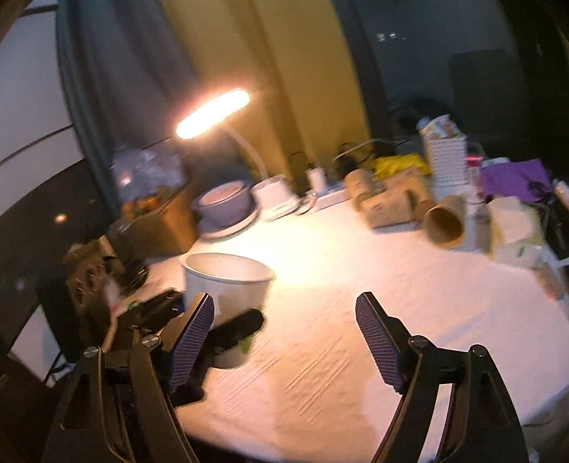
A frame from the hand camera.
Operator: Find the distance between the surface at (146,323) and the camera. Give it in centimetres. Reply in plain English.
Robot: Roughly 16.6 cm from the viewpoint.
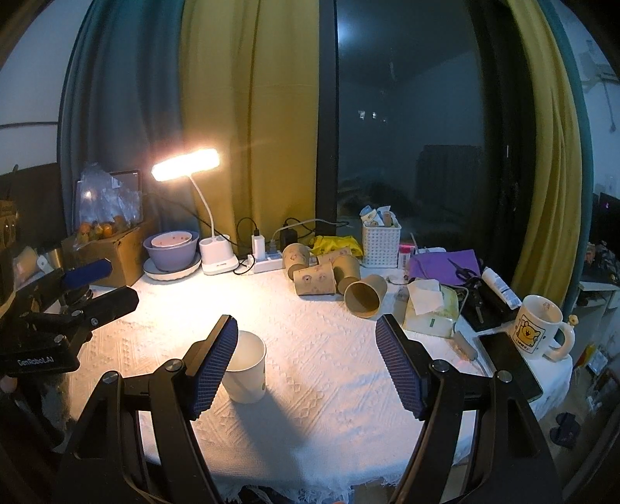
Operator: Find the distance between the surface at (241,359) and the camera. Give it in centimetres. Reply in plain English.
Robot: Roughly 28.8 cm from the viewpoint.
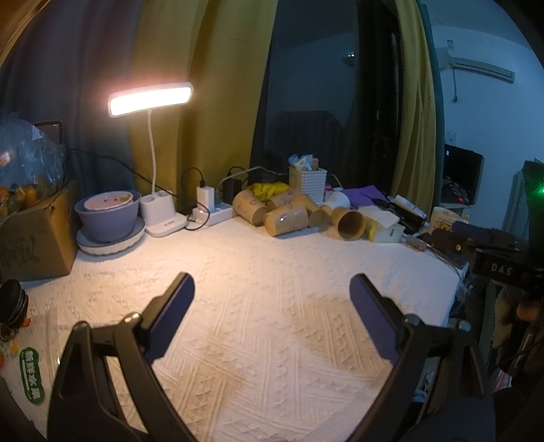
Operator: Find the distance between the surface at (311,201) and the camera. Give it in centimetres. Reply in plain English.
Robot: Roughly 53.4 cm from the viewpoint.
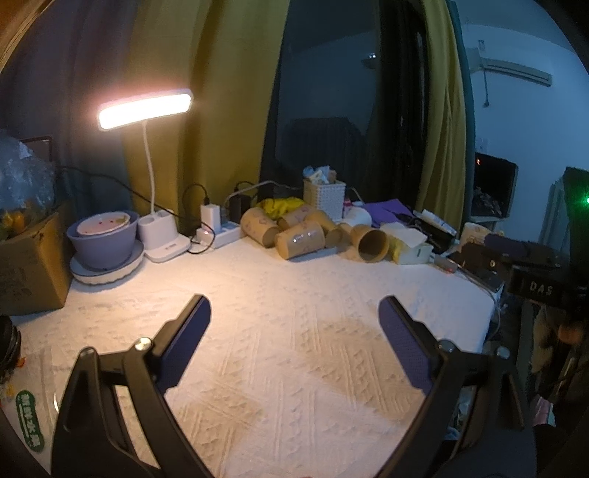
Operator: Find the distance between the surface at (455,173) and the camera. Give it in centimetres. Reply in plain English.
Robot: Roughly 94.6 cm from the viewpoint.
